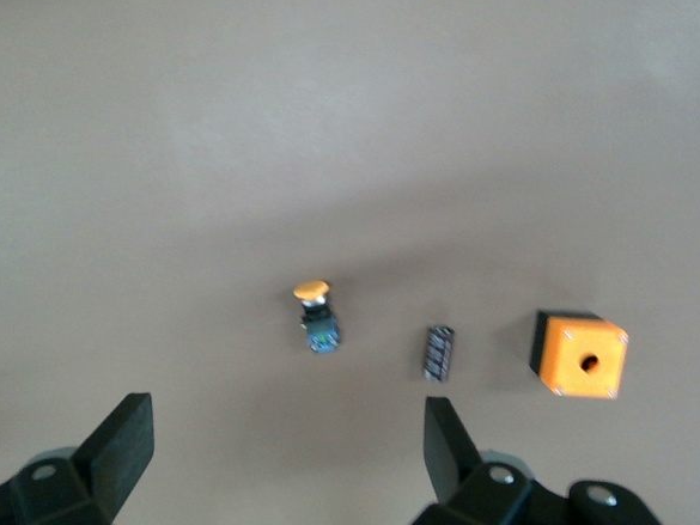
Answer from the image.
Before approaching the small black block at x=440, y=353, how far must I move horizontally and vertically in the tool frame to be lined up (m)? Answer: Go 0.151 m to the right and 0.116 m down.
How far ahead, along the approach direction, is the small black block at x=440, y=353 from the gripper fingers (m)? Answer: Still 0.364 m.
